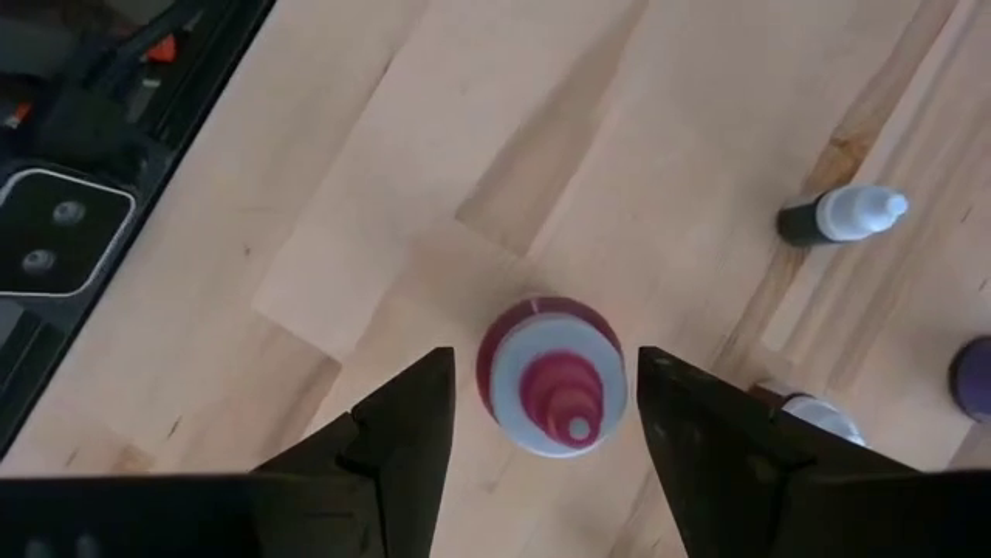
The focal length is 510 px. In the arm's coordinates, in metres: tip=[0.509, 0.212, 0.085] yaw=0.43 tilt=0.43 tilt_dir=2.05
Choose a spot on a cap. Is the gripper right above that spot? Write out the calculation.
Cap: pixel (553, 377)
Spot straight below the gripper: (555, 368)
Gap right in the image ≈ -0.002 m
Gap up in the image ≈ 0.001 m
Image right, in the arm's axes = (cos(yaw), sin(yaw)) = (cos(0.43), sin(0.43)) = (0.909, 0.417)
Image up, in the arm's axes = (-sin(yaw), cos(yaw)) = (-0.417, 0.909)
Move = gap right × image right + gap up × image up = -0.002 × (0.909, 0.417) + 0.001 × (-0.417, 0.909) = (-0.002, 0.000) m
Target = tip + move = (0.509, 0.212) + (-0.002, 0.000) = (0.507, 0.212) m
Distance to move = √((-0.002)² + 0.000²) = 0.002 m
Lined up (within 0.02 m)? 0.002 < 0.02, so yes
